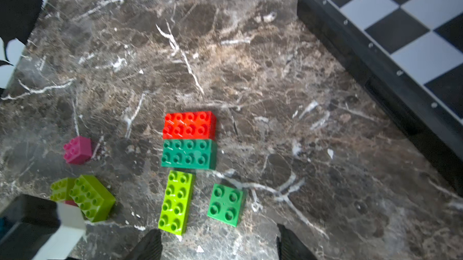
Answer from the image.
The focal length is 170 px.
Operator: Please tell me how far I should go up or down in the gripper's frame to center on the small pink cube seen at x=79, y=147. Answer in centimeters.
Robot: down by 4.5
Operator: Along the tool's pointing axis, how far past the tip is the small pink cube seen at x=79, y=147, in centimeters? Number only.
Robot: 17.0
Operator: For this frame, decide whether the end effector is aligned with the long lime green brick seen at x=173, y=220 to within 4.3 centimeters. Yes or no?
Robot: No
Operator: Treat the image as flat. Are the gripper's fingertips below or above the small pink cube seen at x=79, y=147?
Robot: Below
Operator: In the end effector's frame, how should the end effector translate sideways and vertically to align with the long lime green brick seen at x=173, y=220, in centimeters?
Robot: left by 5.3, then down by 7.9
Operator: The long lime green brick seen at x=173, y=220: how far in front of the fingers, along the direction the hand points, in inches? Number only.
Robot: 2.9
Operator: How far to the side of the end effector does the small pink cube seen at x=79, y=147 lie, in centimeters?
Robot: left by 21.9
